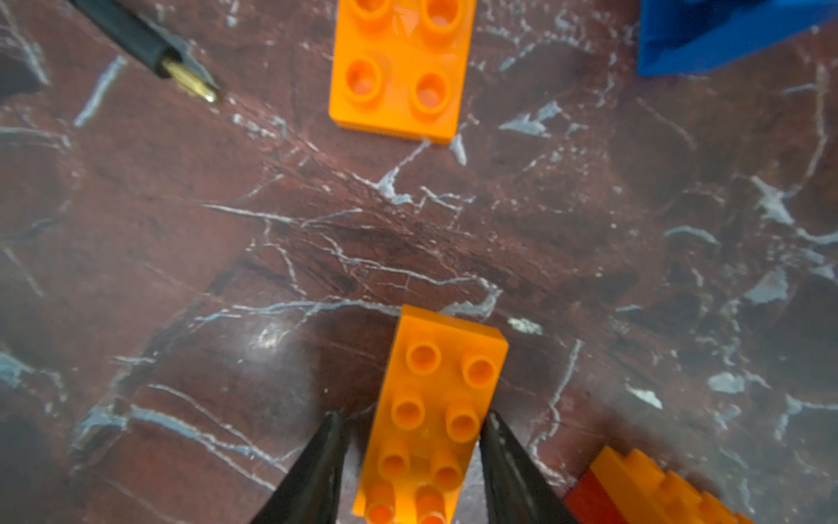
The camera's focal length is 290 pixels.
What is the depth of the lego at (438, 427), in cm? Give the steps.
Actual span ≈ 3.0 cm
Opposite edges: (376, 411), (476, 438)
Apparent span = √((476 − 376)² + (438 − 411)²) = 104 px
Depth = focal length × actual span / apparent span = 290 × 3.0 / 104 = 8.4 cm
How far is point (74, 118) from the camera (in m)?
0.079
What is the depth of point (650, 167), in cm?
8.6
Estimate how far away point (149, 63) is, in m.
0.073
